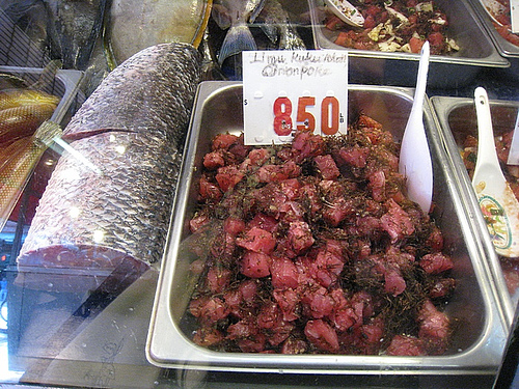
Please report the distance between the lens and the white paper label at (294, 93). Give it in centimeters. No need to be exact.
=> 67
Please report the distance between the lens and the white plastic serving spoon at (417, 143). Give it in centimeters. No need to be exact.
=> 65
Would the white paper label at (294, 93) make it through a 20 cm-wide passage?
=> yes
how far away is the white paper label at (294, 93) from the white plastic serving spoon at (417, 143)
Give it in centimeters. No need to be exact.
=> 14
